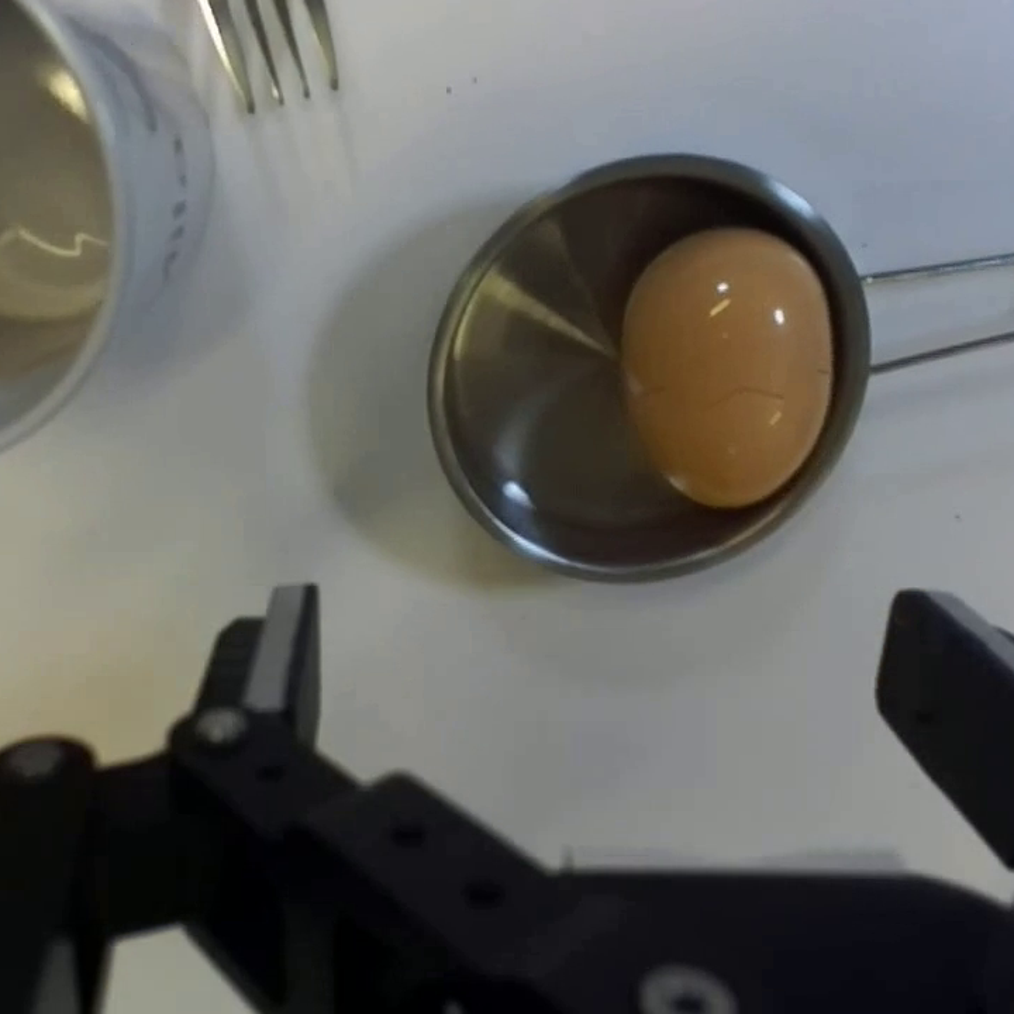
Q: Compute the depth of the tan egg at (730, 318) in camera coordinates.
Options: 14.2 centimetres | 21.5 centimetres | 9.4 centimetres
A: 21.5 centimetres
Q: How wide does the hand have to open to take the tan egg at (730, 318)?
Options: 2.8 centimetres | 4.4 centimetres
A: 4.4 centimetres
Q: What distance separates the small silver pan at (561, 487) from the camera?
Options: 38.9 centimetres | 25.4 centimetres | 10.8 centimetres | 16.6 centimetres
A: 25.4 centimetres
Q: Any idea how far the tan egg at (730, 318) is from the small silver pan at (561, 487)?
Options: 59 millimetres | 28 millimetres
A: 59 millimetres
